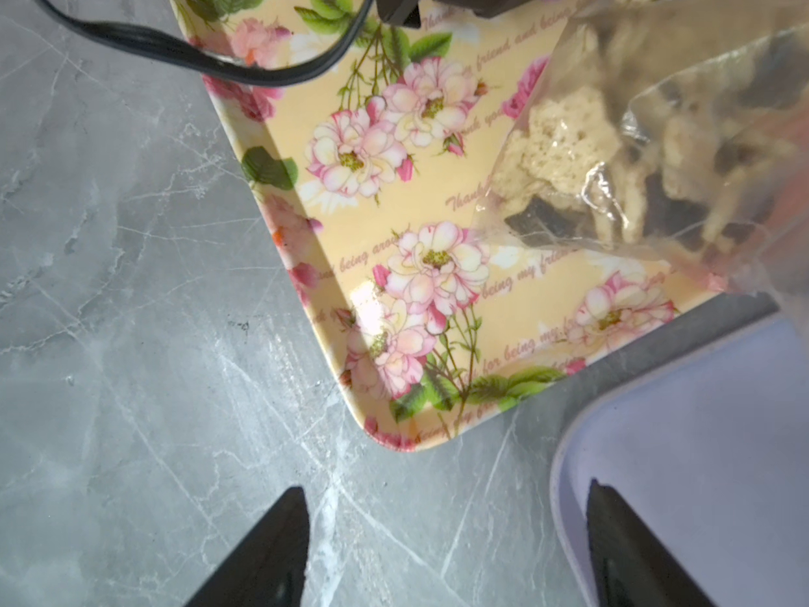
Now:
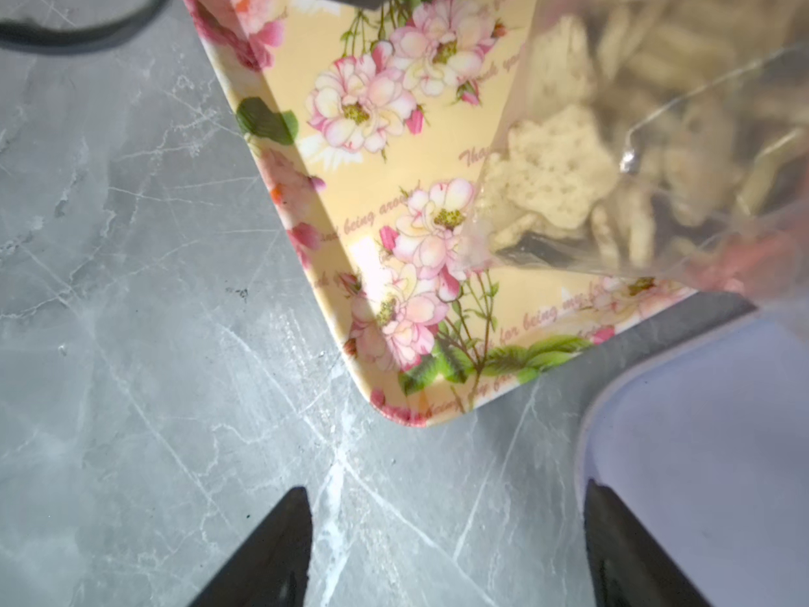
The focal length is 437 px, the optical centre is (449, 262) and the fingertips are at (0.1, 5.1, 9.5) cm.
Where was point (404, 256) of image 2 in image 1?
[395, 292]
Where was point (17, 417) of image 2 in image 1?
[23, 446]
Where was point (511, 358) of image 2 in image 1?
[493, 387]
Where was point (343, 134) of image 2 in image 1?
[340, 179]
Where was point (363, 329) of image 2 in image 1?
[357, 361]
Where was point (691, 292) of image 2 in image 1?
[653, 326]
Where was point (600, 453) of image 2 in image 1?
[575, 474]
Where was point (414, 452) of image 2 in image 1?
[404, 475]
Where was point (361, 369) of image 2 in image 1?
[356, 397]
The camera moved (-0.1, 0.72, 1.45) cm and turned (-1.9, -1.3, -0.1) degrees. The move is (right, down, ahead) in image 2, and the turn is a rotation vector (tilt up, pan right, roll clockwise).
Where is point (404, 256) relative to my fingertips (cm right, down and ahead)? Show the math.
In image 1: (395, 292)
Lens distortion: small, but non-square pixels can throw off triangulation
Depth by eye ≈ 15.6 cm
Right of the camera = (x - centre x) * depth / focal length = (404 - 449) * 15.6 / 437 = -1.6 cm
Down from the camera = (y - centre y) * depth / focal length = (256 - 262) * 15.6 / 437 = -0.2 cm
Offset = (right, down, depth) - fingertips = (-1.6, -0.2, 15.6) - (0.1, 5.1, 9.5) = (-1.7, -5.3, 6.1) cm
Would closing now pinch that exact spot? no
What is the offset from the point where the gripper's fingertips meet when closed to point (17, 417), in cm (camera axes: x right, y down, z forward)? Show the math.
In image 1: (23, 446)
Lens distortion: small
Corrected for the turn = (23, 446) rotated by (1.9, 1.3, 0.1) degrees = (47, 425)
Parallax in x = 47 - 17 = 30 px
Pixels from centre = 47 - 449 = -402 px
Depth = (focal length * move right - pixels from centre * move ahead) / parallax = (437 * (-0.1) - (-402) * 1.45) / 30 = (-43.7 - (-582.9)) / 30 = 539.2 / 30 = 18.0 cm
Right of the camera ≈ -17.9 cm
Down from the camera ≈ 6.0 cm
Offset = (right, down, depth) - fingertips = (-17.9, 6.0, 18.0) - (0.1, 5.1, 9.5) = (-18.0, 0.9, 8.5) cm
Would closing now pinch that exact spot? no
